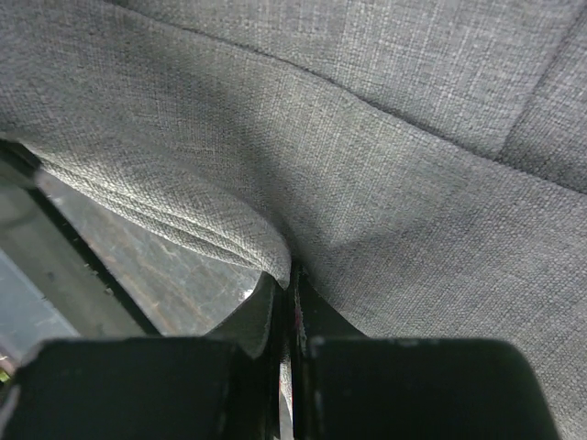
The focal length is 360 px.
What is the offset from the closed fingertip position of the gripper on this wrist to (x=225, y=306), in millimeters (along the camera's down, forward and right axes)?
(27, 51, -35)

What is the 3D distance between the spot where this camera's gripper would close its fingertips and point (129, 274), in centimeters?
13.4

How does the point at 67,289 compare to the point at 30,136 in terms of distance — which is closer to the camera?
the point at 30,136

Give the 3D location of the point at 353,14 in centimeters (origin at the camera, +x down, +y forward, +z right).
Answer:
(-5.3, 9.1, 1.6)

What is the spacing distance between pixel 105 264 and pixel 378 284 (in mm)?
195

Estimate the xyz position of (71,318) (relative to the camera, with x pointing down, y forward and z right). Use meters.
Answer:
(0.089, 0.325, -0.202)

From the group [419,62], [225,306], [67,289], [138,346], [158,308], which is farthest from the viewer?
[67,289]

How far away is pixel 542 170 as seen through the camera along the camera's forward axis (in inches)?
3.57

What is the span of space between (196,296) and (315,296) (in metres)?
0.123

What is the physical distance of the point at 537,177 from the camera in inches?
3.55

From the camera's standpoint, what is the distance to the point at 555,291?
3.99 inches

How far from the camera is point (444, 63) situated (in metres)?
0.087

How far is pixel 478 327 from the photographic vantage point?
0.117 meters

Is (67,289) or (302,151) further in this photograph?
(67,289)

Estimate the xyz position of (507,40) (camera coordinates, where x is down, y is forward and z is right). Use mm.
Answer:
(-40, 79, 48)

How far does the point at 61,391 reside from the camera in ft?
0.101

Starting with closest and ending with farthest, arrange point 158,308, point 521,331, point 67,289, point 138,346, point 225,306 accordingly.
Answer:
point 138,346, point 521,331, point 225,306, point 158,308, point 67,289

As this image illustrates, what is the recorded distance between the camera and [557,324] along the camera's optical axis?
10.6 cm

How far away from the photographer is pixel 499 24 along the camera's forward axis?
3.07 inches

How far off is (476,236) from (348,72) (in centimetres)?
5.9

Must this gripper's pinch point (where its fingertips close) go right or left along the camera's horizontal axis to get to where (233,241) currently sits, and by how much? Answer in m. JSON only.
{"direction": "left", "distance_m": 0.018}

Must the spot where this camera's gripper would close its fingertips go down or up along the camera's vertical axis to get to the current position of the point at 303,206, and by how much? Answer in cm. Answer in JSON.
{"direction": "up", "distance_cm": 2.6}

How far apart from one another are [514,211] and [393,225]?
0.033 meters

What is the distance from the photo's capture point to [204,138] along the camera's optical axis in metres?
0.123

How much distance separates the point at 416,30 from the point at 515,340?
9.8 cm

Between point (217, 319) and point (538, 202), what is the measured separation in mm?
173

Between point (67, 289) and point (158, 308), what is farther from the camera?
point (67, 289)
